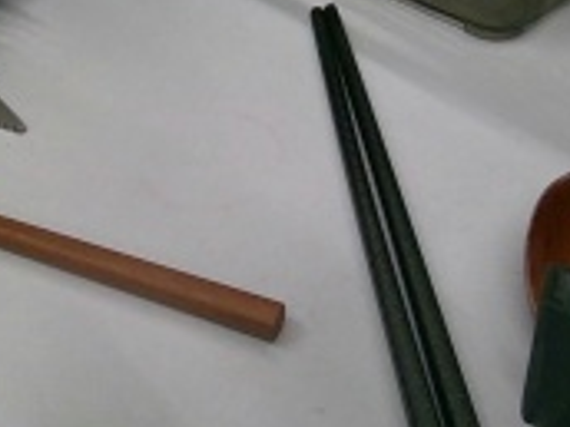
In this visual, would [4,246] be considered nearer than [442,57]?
Yes

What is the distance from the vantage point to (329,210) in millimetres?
180

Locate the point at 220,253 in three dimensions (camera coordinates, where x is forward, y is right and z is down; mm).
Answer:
(171, -16, 10)

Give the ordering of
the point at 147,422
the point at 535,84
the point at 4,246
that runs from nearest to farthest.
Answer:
the point at 147,422
the point at 4,246
the point at 535,84

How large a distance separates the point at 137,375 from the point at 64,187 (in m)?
0.064

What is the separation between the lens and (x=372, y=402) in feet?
0.470

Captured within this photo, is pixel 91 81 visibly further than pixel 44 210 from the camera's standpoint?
Yes

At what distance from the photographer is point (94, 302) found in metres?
0.160

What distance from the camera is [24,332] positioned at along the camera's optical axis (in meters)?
0.154

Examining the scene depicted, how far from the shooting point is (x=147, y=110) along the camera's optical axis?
209 millimetres

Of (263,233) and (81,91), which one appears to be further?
(81,91)

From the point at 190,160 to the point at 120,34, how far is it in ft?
0.229

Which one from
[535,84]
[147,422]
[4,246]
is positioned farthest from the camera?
[535,84]

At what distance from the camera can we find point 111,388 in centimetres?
14.4

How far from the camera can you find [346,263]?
0.169 m

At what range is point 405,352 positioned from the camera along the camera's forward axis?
149 millimetres

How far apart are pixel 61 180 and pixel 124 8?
0.288 feet

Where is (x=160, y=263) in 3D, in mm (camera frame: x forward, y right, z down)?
(169, -30, 12)

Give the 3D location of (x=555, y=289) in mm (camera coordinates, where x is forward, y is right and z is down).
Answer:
(92, 32, 9)

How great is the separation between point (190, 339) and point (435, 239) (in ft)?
0.203

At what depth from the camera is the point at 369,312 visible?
0.520ft
